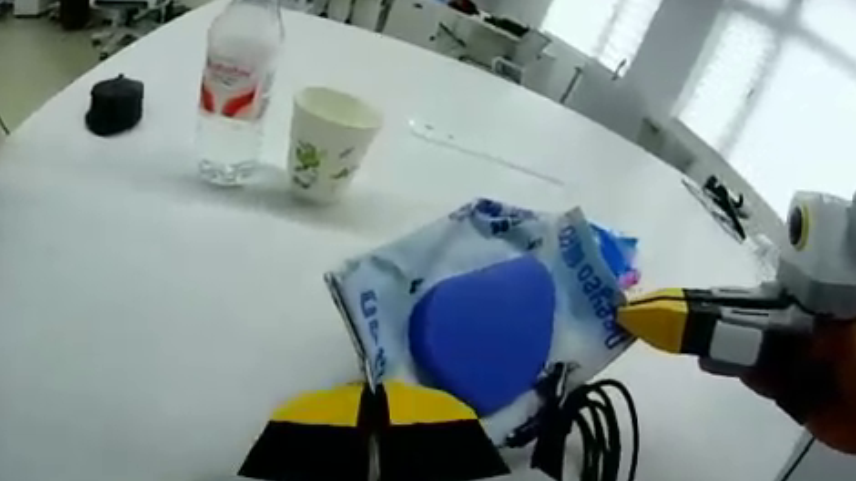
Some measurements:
real length of the white paper cup?
Answer: ~3.9 inches
The white paper cup width?
Answer: ~2.2 inches
From this vantage point, how far off is the white paper cup?
Answer: ~10.8 inches
